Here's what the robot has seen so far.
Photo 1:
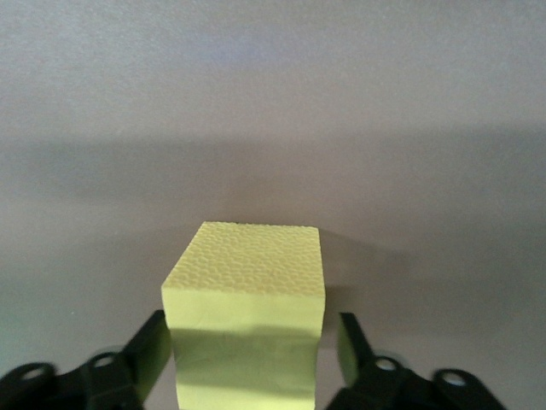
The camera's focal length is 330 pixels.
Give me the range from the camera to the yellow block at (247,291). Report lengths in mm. The distance between the lens and the yellow block at (247,291) is 119 millimetres.
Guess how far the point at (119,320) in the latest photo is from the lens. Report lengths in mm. The estimated depth of the point at (119,320) in the latest photo from the camera is 198 millimetres.
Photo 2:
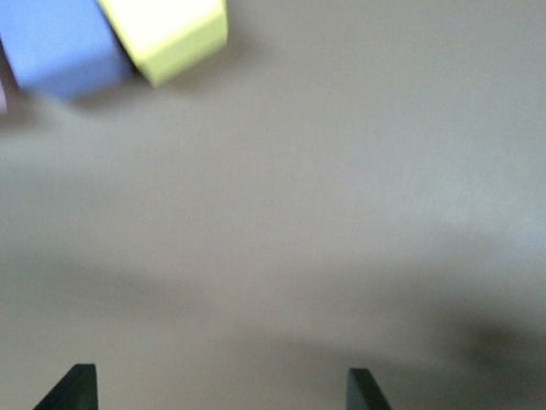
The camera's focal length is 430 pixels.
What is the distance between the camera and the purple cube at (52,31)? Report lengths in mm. The purple cube at (52,31) appears at a camera distance of 250 millimetres.
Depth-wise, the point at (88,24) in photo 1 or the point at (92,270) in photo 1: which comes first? In the depth comparison of the point at (88,24) in photo 1 and the point at (92,270) in photo 1, the closer one is the point at (88,24) in photo 1.
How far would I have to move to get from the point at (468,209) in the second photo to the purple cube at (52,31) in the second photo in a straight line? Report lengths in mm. Measured point to point, the point at (468,209) in the second photo and the purple cube at (52,31) in the second photo are 312 millimetres apart.
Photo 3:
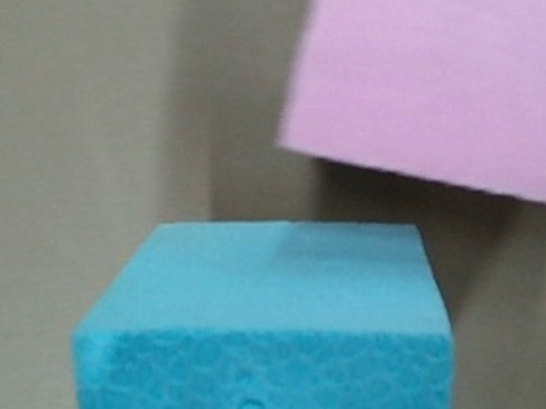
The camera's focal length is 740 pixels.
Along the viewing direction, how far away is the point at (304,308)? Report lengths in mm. In this image, the depth of the point at (304,308) is roughly 121 millimetres.
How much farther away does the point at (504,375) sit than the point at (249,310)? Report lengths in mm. Relative to the point at (249,310), the point at (504,375) is further back by 75 millimetres.
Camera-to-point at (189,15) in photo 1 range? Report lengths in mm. As far as I can tell, the point at (189,15) in photo 1 is 138 millimetres from the camera.
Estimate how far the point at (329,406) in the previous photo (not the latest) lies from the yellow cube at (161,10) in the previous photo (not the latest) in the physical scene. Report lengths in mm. The direct distance between the yellow cube at (161,10) in the previous photo (not the latest) and the point at (329,406) in the previous photo (not the latest) works out to 309 millimetres.
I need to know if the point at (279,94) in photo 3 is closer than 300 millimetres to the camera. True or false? True
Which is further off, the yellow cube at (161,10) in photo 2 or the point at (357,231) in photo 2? Checking the yellow cube at (161,10) in photo 2 against the point at (357,231) in photo 2, the farther from the camera turns out to be the point at (357,231) in photo 2.
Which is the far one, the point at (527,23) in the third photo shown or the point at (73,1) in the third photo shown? Of the point at (527,23) in the third photo shown and the point at (73,1) in the third photo shown, the more distant from the viewpoint is the point at (73,1) in the third photo shown.
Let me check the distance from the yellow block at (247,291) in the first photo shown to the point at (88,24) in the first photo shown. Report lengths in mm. The real-world distance between the yellow block at (247,291) in the first photo shown and the point at (88,24) in the first photo shown is approximately 132 millimetres.
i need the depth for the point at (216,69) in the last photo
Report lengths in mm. In camera coordinates, the point at (216,69) in the last photo has a depth of 186 millimetres.
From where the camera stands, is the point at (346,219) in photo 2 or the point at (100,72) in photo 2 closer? Of the point at (346,219) in photo 2 and the point at (100,72) in photo 2, the shallower in depth is the point at (100,72) in photo 2.
